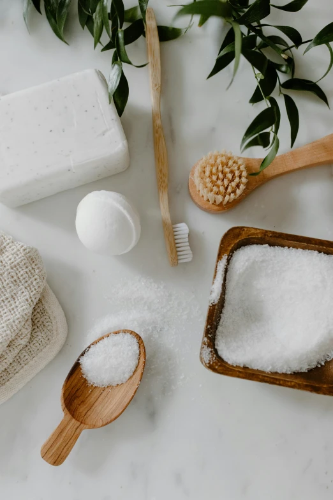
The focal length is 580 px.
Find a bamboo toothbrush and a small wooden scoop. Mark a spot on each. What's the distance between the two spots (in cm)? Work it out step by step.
Bamboo toothbrush: at (161, 154), depth ≈ 45.9 cm
Small wooden scoop: at (89, 405), depth ≈ 44.1 cm
Offset across the image ≈ 20.1 cm
Depth offset = 45.9 - 44.1 = 1.8 cm
Total distance = √(offset across the image² + depth offset²) = √(20.1² + 1.8²) = 20.2 cm
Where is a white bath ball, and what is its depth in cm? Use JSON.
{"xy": [108, 223], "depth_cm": 41.3}
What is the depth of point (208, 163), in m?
0.44
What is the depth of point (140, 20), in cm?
45.4
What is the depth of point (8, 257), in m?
0.43
